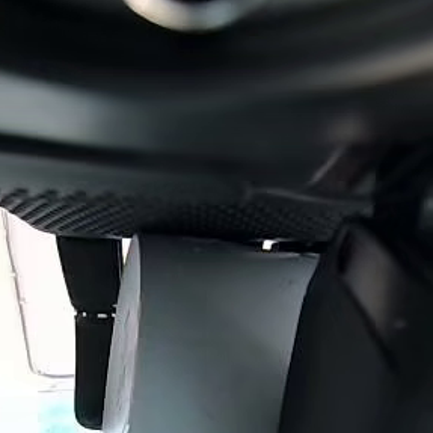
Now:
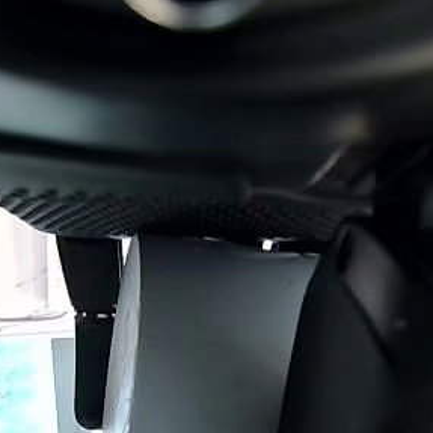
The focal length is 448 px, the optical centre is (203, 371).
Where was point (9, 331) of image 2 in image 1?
[64, 386]
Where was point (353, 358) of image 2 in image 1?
on the gripper
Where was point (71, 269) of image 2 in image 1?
on the gripper
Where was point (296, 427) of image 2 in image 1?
on the gripper
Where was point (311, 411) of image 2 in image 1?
on the gripper
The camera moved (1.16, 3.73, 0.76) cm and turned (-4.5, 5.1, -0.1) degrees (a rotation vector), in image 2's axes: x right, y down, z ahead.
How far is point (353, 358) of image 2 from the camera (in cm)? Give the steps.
In image 1: it moves with the camera, so can't triangulate
Depth by eye ≈ 5.4 cm
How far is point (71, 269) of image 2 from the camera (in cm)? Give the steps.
In image 1: it moves with the camera, so can't triangulate
Depth by eye ≈ 11.8 cm
